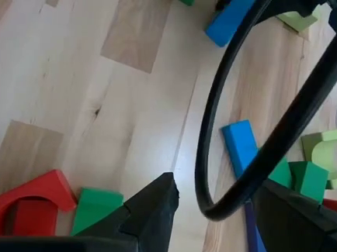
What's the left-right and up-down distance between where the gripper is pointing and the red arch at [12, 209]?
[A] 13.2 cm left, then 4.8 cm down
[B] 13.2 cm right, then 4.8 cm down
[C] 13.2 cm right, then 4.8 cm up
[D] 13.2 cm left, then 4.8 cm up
[A]
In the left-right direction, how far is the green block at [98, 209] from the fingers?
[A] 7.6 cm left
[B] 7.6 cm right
[A]
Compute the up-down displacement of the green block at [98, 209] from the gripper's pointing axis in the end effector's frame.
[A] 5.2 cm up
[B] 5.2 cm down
[B]
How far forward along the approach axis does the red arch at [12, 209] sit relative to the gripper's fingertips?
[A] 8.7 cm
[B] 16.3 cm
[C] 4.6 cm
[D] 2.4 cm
[C]
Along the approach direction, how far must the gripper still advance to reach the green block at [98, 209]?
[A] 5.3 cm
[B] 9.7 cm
[A]
